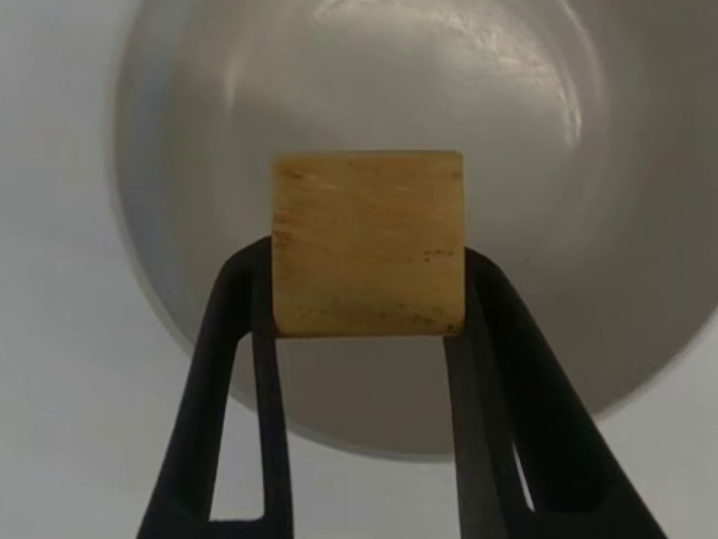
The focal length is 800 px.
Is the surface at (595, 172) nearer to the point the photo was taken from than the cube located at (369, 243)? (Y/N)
N
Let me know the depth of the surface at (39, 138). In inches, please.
That's 7.7 in.
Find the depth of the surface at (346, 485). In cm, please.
21.8 cm.
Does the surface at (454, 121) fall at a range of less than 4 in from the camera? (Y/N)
N
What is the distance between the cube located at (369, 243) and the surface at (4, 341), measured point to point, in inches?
Estimated: 5.5 in.
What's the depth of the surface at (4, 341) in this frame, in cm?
Looks like 20.8 cm.
